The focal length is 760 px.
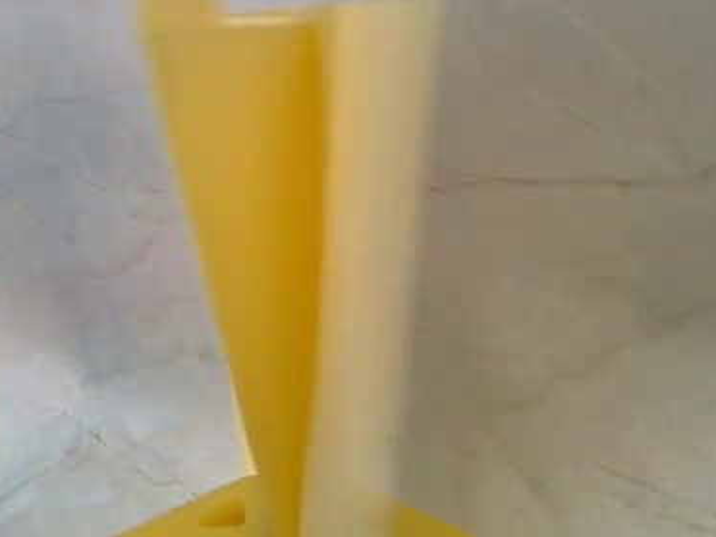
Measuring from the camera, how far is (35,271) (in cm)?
24.0

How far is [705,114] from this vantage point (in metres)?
0.104

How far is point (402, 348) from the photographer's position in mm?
149

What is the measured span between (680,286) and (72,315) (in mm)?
181

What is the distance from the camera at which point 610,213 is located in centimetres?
11.6

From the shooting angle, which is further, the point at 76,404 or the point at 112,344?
the point at 76,404

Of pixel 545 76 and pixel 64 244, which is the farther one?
pixel 64 244

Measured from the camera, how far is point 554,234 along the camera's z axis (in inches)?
4.82

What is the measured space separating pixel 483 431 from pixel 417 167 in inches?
1.96

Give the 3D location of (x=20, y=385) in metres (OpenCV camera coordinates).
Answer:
(-0.126, 0.044, 0.273)

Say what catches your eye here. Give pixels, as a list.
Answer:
- paper plane (253, 192)

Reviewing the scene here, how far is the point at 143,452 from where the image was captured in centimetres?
22.7

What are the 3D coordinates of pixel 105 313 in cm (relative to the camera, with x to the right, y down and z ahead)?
(-7.5, 1.3, 21.8)

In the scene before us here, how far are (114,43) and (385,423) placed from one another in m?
0.110

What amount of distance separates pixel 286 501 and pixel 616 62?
7.4 cm

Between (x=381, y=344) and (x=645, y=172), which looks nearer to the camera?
(x=645, y=172)

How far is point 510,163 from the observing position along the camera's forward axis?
0.404ft

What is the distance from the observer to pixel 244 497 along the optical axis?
0.084m
